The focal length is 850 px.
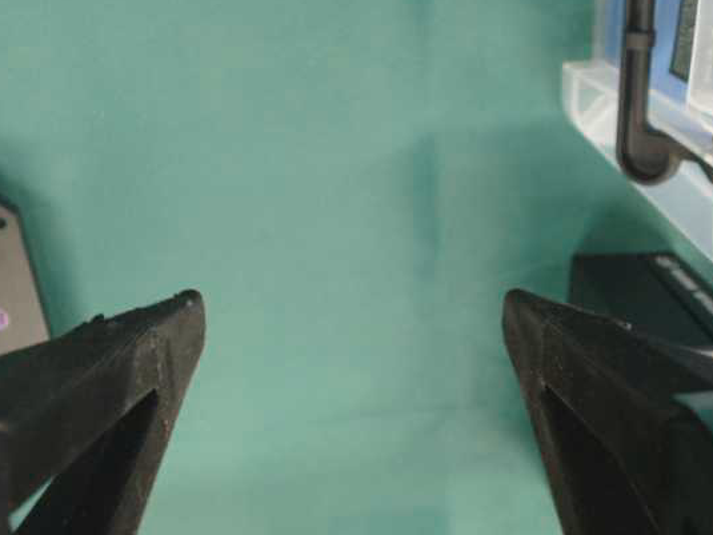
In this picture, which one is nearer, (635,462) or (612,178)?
(635,462)

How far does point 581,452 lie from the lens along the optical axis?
0.445 ft

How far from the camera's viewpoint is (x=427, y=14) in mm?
356

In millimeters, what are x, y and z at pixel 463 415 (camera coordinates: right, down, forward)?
(56, 78, 446)

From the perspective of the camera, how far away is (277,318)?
0.41m

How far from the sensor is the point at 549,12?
0.36 m

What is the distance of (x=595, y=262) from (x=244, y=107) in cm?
18.1

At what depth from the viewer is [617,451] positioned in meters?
0.11

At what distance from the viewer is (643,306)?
14.61 inches

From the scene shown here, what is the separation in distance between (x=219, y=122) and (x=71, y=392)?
0.27m

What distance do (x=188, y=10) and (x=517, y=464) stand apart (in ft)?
0.95

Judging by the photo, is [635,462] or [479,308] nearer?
[635,462]

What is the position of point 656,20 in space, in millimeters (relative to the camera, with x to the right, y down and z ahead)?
(107, -88, 304)

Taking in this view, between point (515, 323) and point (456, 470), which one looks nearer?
point (515, 323)

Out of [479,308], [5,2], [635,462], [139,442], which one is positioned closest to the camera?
[635,462]

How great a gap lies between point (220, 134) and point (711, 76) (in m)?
0.21

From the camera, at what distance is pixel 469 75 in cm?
36.9

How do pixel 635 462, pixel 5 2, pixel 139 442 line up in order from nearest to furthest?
pixel 635 462 → pixel 139 442 → pixel 5 2

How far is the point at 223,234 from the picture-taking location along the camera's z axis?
38.8cm

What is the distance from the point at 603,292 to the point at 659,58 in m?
0.12

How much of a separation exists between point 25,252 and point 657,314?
273 millimetres

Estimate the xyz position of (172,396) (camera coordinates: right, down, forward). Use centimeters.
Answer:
(-3.3, 2.3, 15.0)

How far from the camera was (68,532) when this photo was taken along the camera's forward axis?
0.12 meters
